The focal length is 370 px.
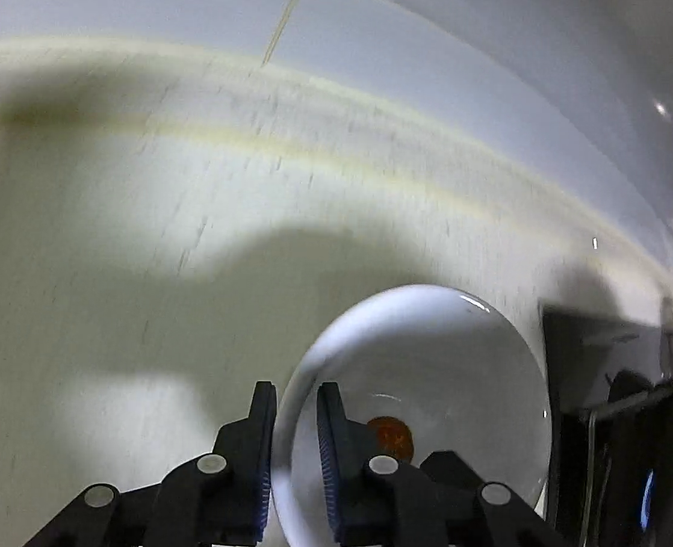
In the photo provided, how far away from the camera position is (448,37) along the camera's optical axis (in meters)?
0.13

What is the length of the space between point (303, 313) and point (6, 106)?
18.1cm

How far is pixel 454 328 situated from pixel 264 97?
0.426ft

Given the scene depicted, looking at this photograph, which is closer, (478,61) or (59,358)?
(59,358)

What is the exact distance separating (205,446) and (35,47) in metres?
0.19

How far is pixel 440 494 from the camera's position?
71 millimetres

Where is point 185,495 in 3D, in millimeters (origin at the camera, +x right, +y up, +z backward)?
(-29, -45, -60)

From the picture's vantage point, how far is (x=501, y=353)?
134 mm

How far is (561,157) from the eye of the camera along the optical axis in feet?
0.68

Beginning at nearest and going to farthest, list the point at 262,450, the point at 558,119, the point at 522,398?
the point at 262,450 < the point at 522,398 < the point at 558,119

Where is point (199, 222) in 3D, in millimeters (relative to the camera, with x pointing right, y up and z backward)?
(-58, 22, -151)

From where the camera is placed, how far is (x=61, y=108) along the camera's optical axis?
126 mm

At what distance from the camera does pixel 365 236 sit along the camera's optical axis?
7.43 inches

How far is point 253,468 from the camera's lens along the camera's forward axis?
7.5 centimetres

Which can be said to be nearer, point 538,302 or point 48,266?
point 48,266

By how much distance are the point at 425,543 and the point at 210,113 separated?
18.2 cm

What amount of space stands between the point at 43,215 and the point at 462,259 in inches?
8.79

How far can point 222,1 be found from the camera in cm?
11.1

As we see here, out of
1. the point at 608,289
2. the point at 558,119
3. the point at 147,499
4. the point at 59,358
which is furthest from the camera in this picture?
the point at 608,289

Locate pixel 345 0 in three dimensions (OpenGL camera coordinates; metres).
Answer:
(0.007, 0.108, -0.117)

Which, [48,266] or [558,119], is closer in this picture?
[48,266]

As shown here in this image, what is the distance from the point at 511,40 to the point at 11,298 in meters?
0.24

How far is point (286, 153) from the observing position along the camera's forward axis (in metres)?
0.18
